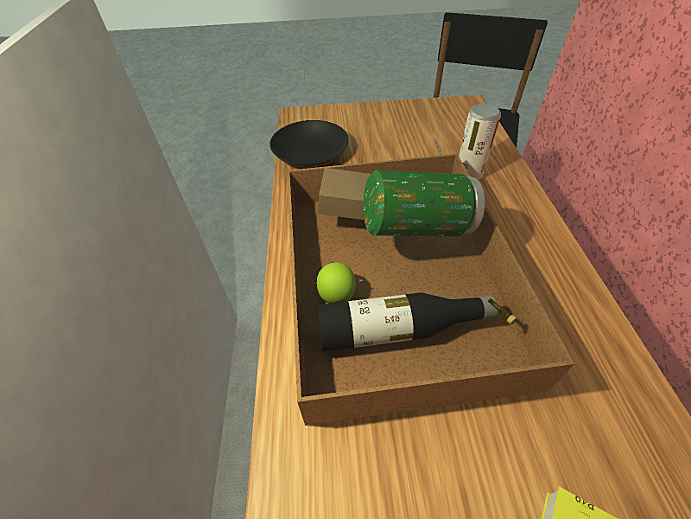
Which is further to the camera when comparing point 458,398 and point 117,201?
point 117,201

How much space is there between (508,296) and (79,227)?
72.0cm

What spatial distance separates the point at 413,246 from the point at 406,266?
0.047 meters

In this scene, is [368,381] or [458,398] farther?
[368,381]

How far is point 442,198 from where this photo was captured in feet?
1.641

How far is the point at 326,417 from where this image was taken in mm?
438

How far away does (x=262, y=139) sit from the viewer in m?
2.594

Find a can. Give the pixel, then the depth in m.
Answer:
(478,137), 0.663 m

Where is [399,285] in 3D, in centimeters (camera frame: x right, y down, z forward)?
(8.2, 3.9, 57.7)

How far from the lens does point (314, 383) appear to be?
0.480 m

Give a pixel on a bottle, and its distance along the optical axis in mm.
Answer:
(396, 318), 472 mm

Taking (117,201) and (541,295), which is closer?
(541,295)

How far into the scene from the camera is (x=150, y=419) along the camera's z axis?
2.849ft

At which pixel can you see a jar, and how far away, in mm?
(422, 204), 495 mm

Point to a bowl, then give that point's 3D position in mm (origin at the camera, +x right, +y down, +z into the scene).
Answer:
(309, 143), at (-78, -254, 834)

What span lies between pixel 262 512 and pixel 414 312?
0.272 meters

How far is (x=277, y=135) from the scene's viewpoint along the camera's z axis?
2.663ft

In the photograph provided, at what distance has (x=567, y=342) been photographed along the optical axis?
51.1 cm

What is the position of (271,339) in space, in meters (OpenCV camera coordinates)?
(-0.102, 0.110, 0.526)

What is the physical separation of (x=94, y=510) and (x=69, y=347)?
0.957ft

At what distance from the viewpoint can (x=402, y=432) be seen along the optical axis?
0.442m
